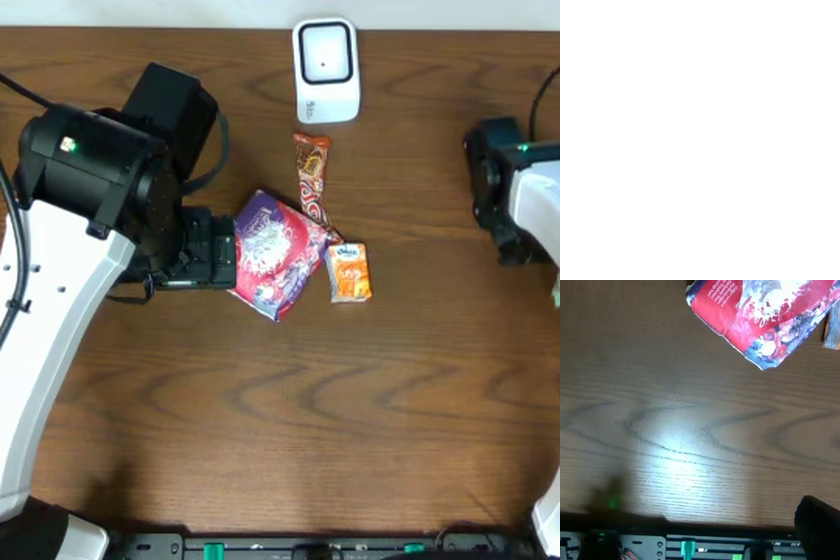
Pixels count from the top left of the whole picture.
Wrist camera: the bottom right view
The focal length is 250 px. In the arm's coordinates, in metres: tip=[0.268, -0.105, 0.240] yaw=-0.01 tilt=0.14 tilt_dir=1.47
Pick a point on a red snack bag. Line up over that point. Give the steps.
Red snack bag: pixel (764, 315)
Where the gripper would land: (670, 385)
Error right in the picture: about 0.093 m
Error up in the picture: about 0.084 m
Picture right, in the arm's axes = (cos(yaw), sin(yaw)) = (cos(-0.01), sin(-0.01)) = (1.000, -0.010)
Picture up, in the arm's axes = (-sin(yaw), cos(yaw)) = (0.010, 1.000)
Move = error right * picture right + error up * picture up = 0.093 * (1.000, -0.010) + 0.084 * (0.010, 1.000) = (0.094, 0.083) m
Goal = tip + move = (0.268, -0.105) + (0.094, 0.083) = (0.362, -0.022) m
Length of the move = sqrt(0.094^2 + 0.083^2) = 0.125 m
Lined up already (within 0.02 m)? 0.125 >= 0.02, so no
